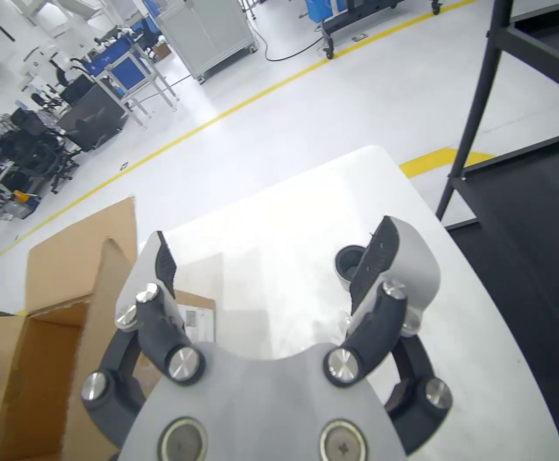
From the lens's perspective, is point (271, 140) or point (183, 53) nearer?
point (271, 140)

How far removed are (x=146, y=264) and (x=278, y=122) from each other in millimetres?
1898

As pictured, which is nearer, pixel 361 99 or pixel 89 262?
pixel 89 262

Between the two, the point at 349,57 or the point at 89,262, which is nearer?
the point at 89,262

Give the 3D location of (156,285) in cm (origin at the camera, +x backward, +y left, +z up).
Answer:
(-8.3, 4.6, -2.5)

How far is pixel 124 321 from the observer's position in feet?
0.25

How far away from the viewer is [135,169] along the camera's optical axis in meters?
2.56

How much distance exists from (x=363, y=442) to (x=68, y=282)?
426mm

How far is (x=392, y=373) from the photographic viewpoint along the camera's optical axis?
0.24 meters

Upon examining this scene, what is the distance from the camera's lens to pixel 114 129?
3.57m

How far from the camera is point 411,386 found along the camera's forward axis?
62 millimetres

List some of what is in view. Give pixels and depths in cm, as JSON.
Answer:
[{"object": "small round cup", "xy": [347, 263], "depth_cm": 26.1}, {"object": "white table", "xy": [284, 205], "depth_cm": 42.8}]

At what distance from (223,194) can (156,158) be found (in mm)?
1413

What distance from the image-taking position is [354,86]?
1577 millimetres

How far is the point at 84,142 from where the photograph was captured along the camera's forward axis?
3.56m

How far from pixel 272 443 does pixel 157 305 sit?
56 mm

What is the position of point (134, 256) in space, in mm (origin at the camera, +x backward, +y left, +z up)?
(-265, 175, -41)

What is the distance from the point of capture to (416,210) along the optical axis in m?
0.32
